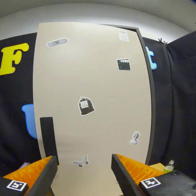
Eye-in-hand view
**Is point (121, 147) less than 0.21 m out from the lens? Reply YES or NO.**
NO

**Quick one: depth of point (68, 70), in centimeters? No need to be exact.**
31 cm

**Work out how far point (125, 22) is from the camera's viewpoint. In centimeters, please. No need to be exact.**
111 cm

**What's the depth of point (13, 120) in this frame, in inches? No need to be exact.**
28 in

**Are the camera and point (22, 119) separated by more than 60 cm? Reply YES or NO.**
YES

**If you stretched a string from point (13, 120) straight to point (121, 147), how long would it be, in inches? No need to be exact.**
32 in

